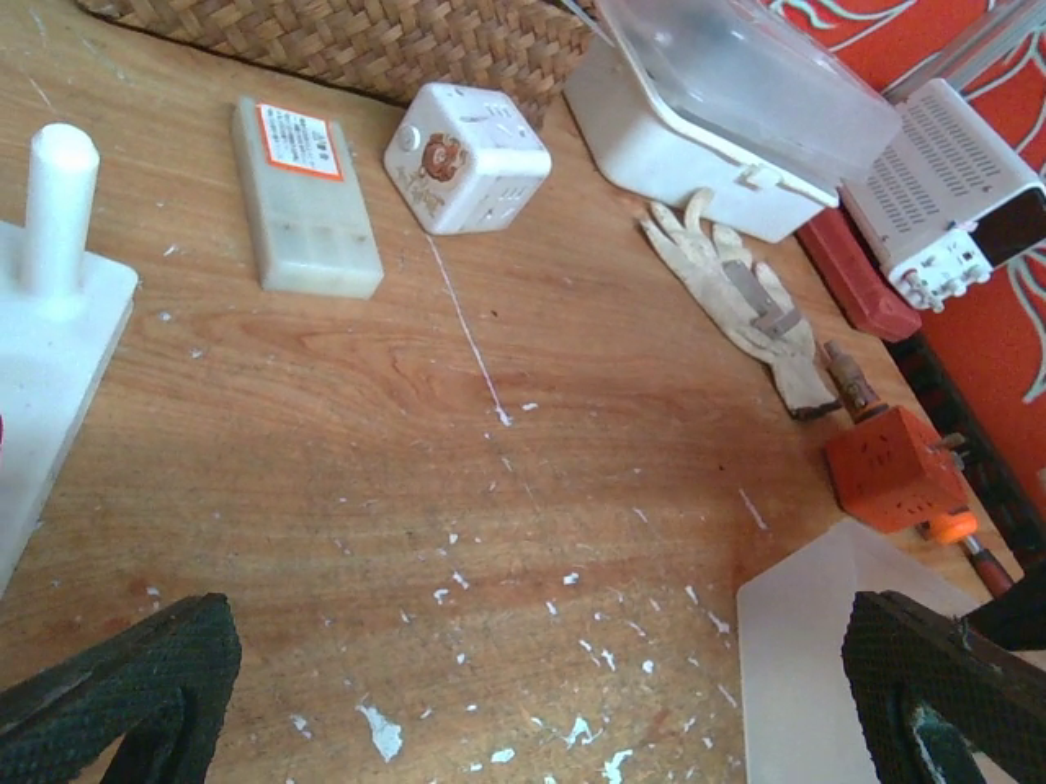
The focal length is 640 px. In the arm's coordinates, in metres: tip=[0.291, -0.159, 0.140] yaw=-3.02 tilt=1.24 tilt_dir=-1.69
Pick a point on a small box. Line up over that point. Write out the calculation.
Small box: pixel (466, 162)
Going straight down, the gripper lands at: (285, 768)
Gap right in the image ≈ 0.006 m
Gap up in the image ≈ 0.244 m
Image right, in the arm's axes = (cos(yaw), sin(yaw)) = (cos(-3.02), sin(-3.02)) = (-0.993, -0.121)
Image up, in the arm's axes = (-sin(yaw), cos(yaw)) = (0.121, -0.993)
Move = gap right × image right + gap up × image up = 0.006 × (-0.993, -0.121) + 0.244 × (0.121, -0.993) = (0.024, -0.243) m
Target = tip + move = (0.291, -0.159) + (0.024, -0.243) = (0.315, -0.402) m
Length of the move = √(0.024² + (-0.243)²) = 0.244 m
Lined up before the move (within 0.02 m)? 0.244 ≥ 0.02, so no
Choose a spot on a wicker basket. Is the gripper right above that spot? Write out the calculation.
Wicker basket: pixel (376, 48)
Going straight down, the gripper lands at: (285, 768)
Gap right in the image ≈ -0.051 m, ignoring height (the point only appears right of the landing spot because of the viewpoint)
Gap up in the image ≈ 0.319 m
Image right, in the arm's axes = (cos(yaw), sin(yaw)) = (cos(-3.02), sin(-3.02)) = (-0.993, -0.121)
Image up, in the arm's axes = (-sin(yaw), cos(yaw)) = (0.121, -0.993)
Move = gap right × image right + gap up × image up = -0.051 × (-0.993, -0.121) + 0.319 × (0.121, -0.993) = (0.089, -0.311) m
Target = tip + move = (0.291, -0.159) + (0.089, -0.311) = (0.380, -0.470) m
Length of the move = √(0.089² + (-0.311)²) = 0.323 m
Lined up (within 0.02 m)? 0.323 ≥ 0.02, so no
